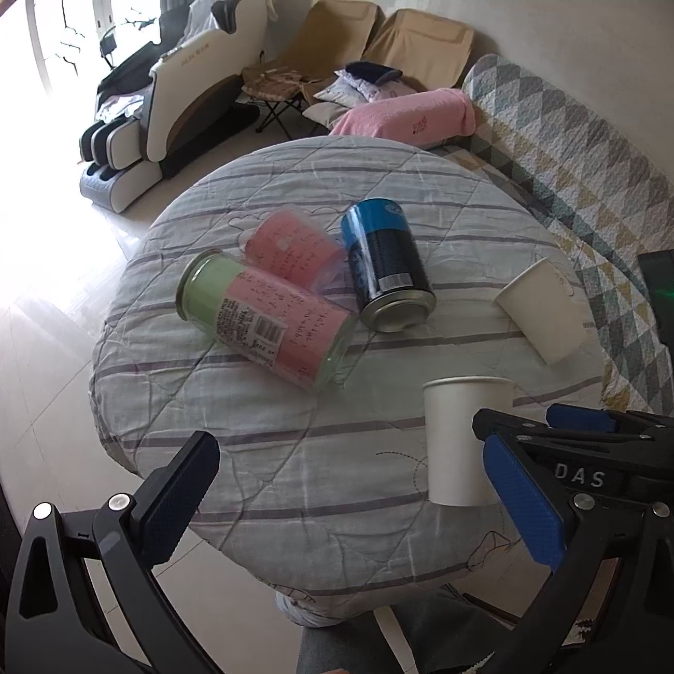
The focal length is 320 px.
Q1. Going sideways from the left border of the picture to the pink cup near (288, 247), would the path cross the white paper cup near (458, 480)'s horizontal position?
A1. no

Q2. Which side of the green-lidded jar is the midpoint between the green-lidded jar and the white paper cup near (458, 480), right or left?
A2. right

